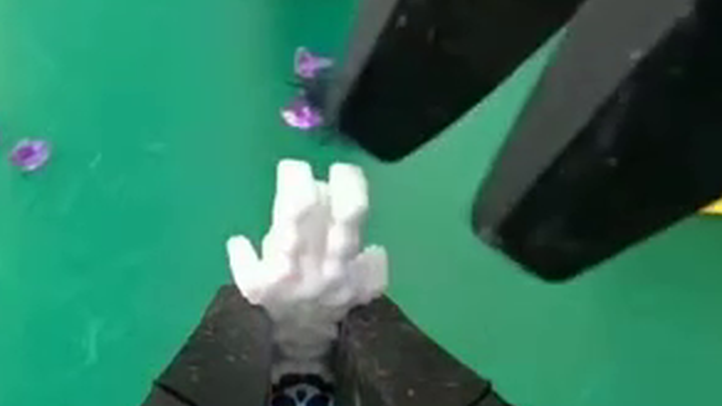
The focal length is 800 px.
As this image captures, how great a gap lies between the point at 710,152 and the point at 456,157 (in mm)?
380

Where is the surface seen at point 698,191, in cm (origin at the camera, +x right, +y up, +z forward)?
(2.8, 0.1, 7.4)

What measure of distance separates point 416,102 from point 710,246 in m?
0.37

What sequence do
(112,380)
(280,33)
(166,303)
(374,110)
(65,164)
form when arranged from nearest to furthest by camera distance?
(374,110), (112,380), (166,303), (65,164), (280,33)

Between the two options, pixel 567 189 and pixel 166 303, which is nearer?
pixel 567 189

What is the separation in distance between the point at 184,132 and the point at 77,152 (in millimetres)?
61

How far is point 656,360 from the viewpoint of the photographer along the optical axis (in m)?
0.39

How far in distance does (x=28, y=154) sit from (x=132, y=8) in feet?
0.44

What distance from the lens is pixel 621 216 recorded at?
0.07 meters

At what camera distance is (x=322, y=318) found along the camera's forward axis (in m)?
0.10

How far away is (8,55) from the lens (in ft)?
1.56

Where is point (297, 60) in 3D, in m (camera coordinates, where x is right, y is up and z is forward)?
(-0.040, 0.086, 0.485)

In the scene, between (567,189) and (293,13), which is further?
(293,13)

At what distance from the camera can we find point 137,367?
0.36m

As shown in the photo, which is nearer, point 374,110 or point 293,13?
point 374,110

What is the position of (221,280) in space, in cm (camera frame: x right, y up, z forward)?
(-7.0, -3.9, 39.4)

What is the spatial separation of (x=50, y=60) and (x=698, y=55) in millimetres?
470

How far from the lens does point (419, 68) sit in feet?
0.31

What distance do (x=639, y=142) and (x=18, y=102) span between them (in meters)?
0.45

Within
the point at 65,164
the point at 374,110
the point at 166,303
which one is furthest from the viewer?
the point at 65,164

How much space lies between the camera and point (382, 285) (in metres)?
0.10

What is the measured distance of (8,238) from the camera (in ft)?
1.30

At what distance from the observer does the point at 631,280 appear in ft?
1.35
